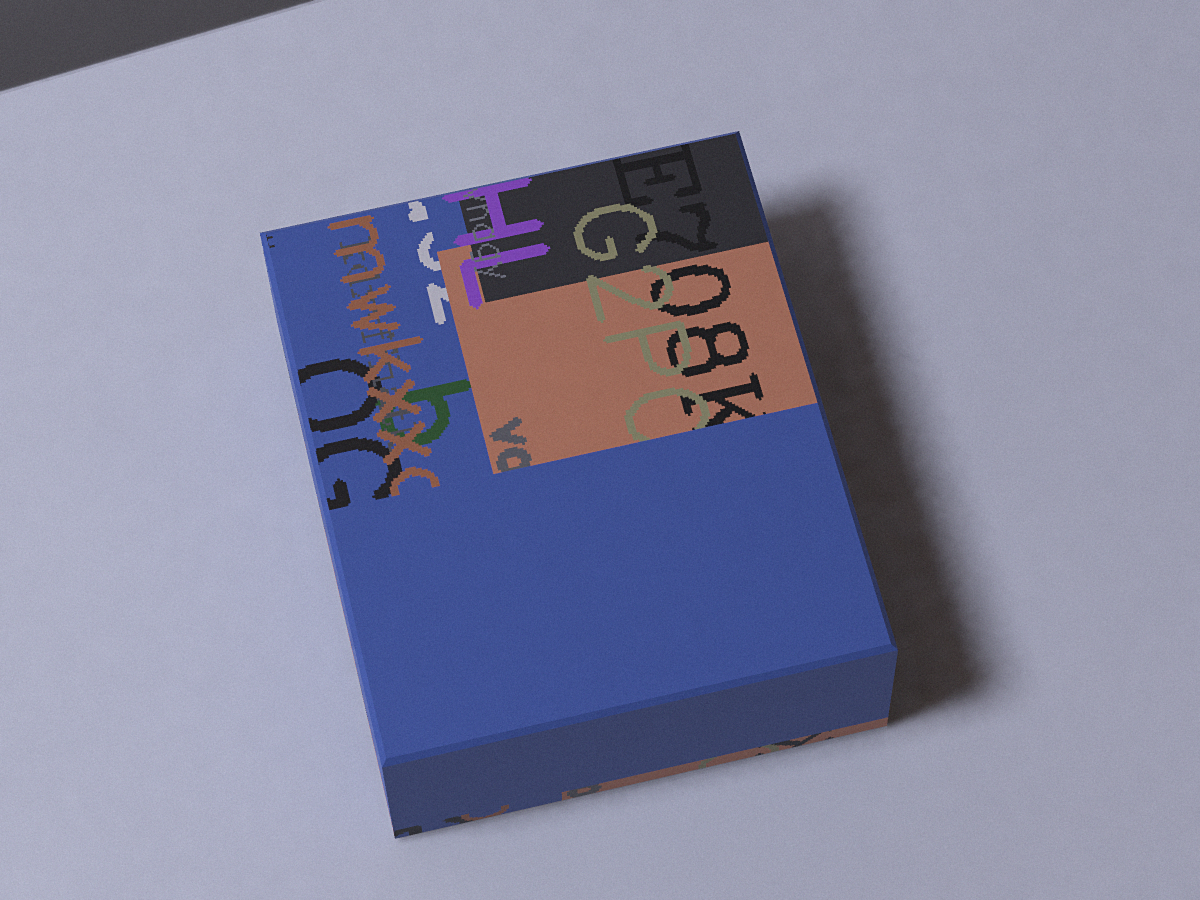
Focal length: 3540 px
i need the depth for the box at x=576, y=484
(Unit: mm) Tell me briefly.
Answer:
It's 489mm away.
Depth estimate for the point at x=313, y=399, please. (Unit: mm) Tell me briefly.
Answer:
It's roughly 496mm from the lens.
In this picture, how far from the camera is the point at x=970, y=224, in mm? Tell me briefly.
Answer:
Roughly 540mm.
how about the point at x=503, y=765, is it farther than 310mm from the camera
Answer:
yes
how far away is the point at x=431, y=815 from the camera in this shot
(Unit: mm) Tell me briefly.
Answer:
I'd estimate 490mm.
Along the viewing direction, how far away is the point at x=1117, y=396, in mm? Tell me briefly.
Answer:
Roughly 526mm.
